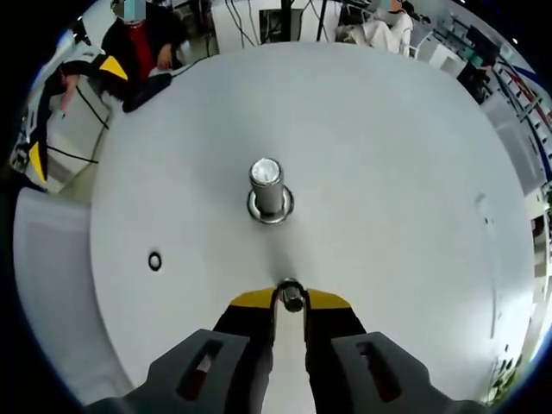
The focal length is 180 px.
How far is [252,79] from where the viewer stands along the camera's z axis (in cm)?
21.6

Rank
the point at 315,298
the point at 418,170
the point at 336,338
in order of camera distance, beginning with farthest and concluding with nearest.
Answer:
the point at 418,170
the point at 315,298
the point at 336,338

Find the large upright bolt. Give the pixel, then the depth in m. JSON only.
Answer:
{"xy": [269, 189], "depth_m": 0.098}

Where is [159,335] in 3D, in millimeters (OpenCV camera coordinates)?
(-122, 123, 119)

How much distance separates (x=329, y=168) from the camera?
0.17m

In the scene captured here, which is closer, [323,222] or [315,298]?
[315,298]

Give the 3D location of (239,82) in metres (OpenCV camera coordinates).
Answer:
(-0.062, -0.187, 0.214)

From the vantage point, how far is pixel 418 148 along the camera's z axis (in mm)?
187

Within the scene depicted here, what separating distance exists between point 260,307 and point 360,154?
173 millimetres

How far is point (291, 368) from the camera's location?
0.380 ft

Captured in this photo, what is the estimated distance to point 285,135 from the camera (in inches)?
7.19

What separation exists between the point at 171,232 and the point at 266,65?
28.0 cm

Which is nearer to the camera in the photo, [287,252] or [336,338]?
[336,338]

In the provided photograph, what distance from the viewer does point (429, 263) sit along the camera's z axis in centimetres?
14.3

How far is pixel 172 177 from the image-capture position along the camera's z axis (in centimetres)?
16.8

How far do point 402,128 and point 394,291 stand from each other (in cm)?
20.8

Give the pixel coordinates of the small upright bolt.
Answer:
(292, 297)

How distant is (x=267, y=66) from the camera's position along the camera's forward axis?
229 millimetres

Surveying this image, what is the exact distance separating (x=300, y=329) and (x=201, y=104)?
0.921 feet
